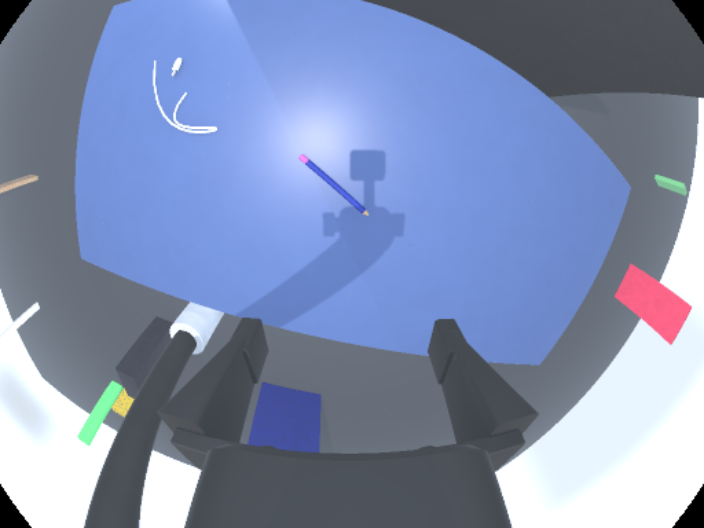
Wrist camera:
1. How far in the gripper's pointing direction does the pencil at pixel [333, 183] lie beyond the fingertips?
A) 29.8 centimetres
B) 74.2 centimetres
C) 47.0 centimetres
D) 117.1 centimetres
A
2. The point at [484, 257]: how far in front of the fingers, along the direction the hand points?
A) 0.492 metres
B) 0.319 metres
B
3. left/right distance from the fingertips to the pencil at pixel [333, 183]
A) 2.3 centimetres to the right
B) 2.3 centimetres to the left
B
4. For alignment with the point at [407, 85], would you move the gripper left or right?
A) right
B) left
A
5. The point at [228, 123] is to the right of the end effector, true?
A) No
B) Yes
A
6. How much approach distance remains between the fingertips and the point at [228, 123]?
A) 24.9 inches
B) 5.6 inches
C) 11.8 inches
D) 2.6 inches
C
